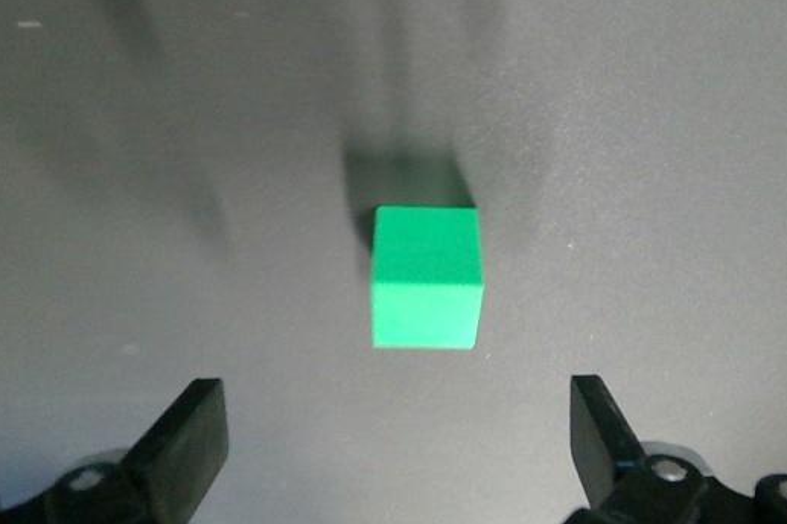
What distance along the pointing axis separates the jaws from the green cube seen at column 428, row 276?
22 millimeters.
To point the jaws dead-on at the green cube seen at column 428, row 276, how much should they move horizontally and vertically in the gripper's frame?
8 millimeters to the right, then 34 millimeters up.
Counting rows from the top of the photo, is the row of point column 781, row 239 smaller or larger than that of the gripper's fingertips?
Smaller.
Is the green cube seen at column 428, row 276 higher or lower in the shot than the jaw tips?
Higher.
